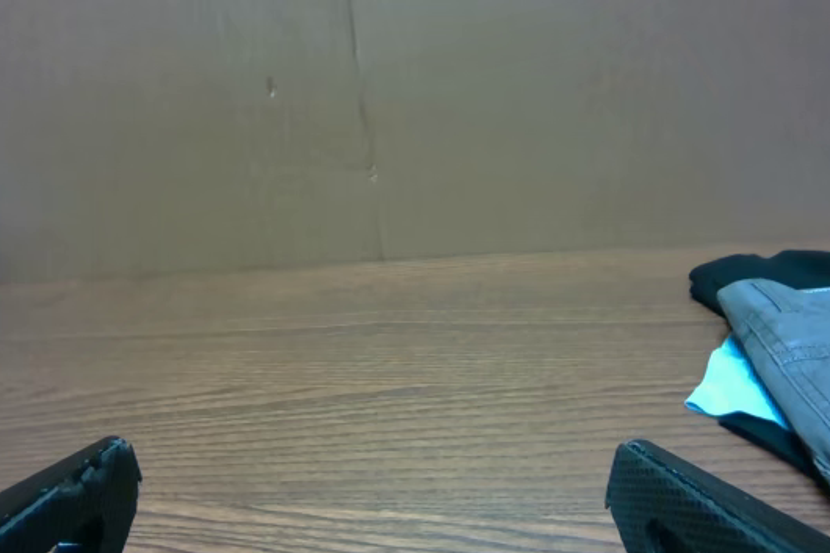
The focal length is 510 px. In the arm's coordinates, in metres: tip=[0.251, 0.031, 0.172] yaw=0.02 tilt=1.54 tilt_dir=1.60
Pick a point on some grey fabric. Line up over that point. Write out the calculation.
Grey fabric: pixel (807, 331)
Spot straight below the gripper: below the picture
Error right in the picture ≈ 0.269 m
Error up in the picture ≈ 0.217 m
Picture right, in the arm's axes = (cos(yaw), sin(yaw)) = (cos(0.02), sin(0.02)) = (1.000, 0.020)
Picture up, in the arm's axes = (-sin(yaw), cos(yaw)) = (-0.020, 1.000)
Move = error right · picture right + error up · picture up = 0.269 · (1.000, 0.020) + 0.217 · (-0.020, 1.000) = (0.265, 0.222) m
New position = tip + move = (0.251, 0.031) + (0.265, 0.222) = (0.516, 0.253) m
Length of the move = √(0.265² + 0.222²) = 0.346 m
Lined up to begin with (within 0.02 m)? 0.346 ≥ 0.02, so no
